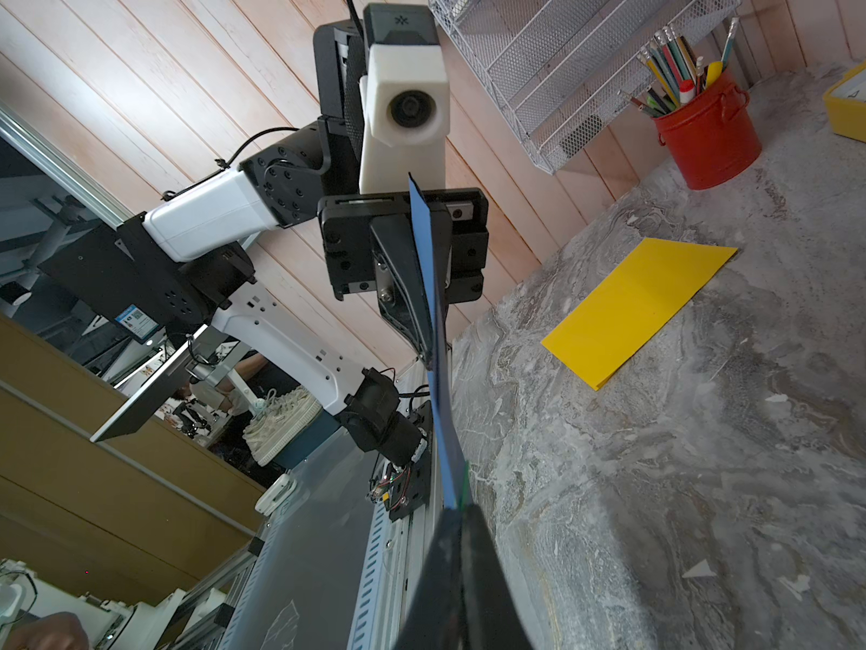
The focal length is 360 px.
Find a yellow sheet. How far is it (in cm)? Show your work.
Pixel: (666, 269)
Edge pixels: (568, 366), (693, 243)
Size in pixels = √((693 − 568)² + (366 − 243)²) = 175 px
True size ≈ 20.8 cm
Distance = focal length × true size ÷ size in pixels = 360 × 20.8 ÷ 175 = 42.8 cm
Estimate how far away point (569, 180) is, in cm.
68.8
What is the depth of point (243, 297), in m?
0.44
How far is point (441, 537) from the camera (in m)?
0.08
